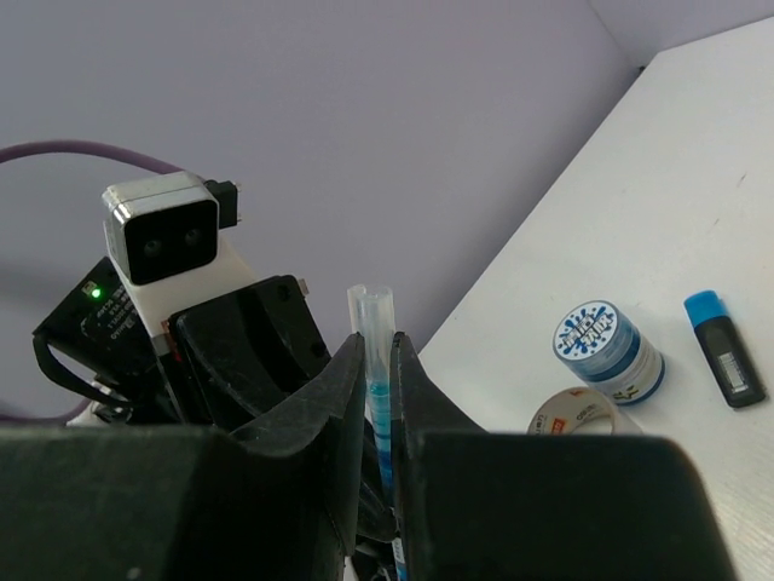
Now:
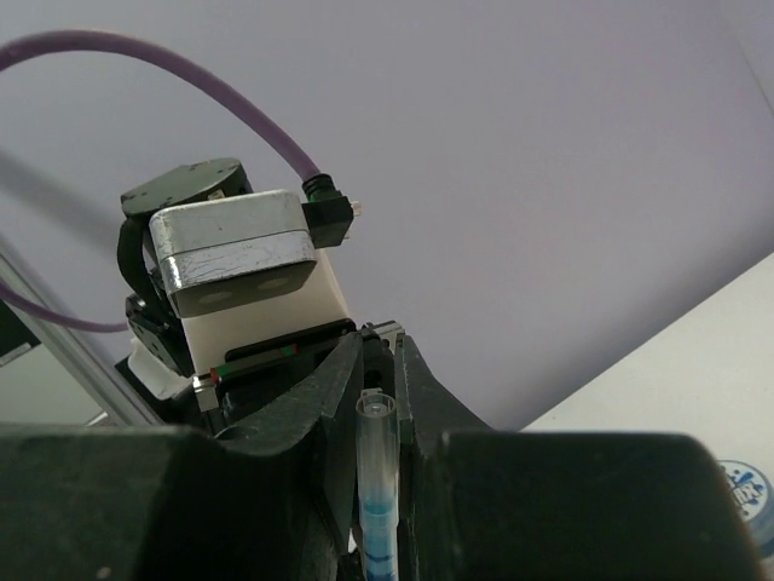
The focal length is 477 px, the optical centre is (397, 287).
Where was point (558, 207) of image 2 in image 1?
[429, 130]
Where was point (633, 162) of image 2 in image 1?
[488, 71]
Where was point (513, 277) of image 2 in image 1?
[404, 207]
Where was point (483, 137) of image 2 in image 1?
[339, 75]
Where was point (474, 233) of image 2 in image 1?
[356, 173]
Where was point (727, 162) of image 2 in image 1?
[571, 54]
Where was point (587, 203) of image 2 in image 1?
[455, 120]
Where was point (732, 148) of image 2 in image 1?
[572, 40]
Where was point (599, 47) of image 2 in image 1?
out of view
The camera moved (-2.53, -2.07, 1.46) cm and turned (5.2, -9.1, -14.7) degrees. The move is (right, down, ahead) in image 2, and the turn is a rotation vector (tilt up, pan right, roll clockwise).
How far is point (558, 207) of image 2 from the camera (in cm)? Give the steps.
Match in image 1: (429, 130)
Lens distortion: small
Corrected for the turn = (429, 130) rotated by (-5.2, 9.1, 14.7) degrees = (538, 195)
Parallax in x = 538 - 558 = -20 px
Pixels from centre = 538 - 397 = 141 px
Depth = (focal length * move right - pixels from centre * move ahead) / parallax = (477 * (-2.53) - 141 * 1.46) / (-20) = (-1206.81 - 205.86) / (-20) = -1412.67 / (-20) = 70.6 cm
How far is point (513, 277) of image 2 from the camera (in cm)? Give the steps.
Match in image 1: (404, 207)
Lens distortion: small
Corrected for the turn = (404, 207) rotated by (-5.2, 9.1, 14.7) degrees = (494, 264)
Parallax in x = 494 - 513 = -19 px
Pixels from centre = 494 - 397 = 97 px
Depth = (focal length * move right - pixels from centre * move ahead) / parallax = (477 * (-2.53) - 97 * 1.46) / (-19) = (-1206.81 - 141.62) / (-19) = -1348.43 / (-19) = 71.0 cm
